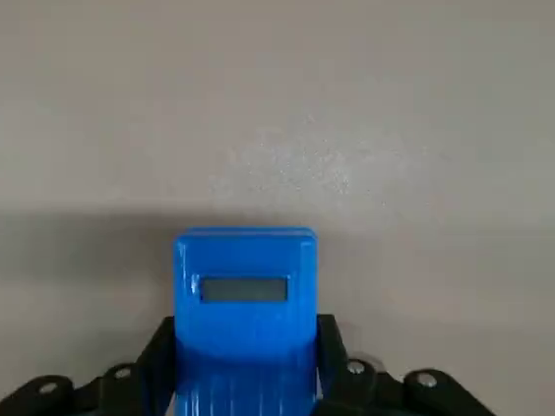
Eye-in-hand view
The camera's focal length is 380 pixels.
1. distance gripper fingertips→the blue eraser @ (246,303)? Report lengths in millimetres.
29
